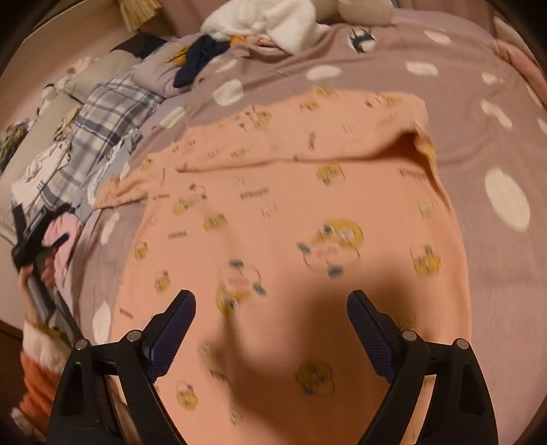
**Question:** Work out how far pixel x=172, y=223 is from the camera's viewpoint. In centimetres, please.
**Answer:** 22.2

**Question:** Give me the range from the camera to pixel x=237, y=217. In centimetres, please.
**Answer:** 18.5

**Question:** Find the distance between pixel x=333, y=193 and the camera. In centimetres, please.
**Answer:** 16.2

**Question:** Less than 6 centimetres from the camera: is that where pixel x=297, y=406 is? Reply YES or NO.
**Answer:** NO

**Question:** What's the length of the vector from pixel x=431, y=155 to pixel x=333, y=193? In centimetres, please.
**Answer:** 9.2

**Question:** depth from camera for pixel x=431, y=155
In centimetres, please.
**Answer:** 12.4

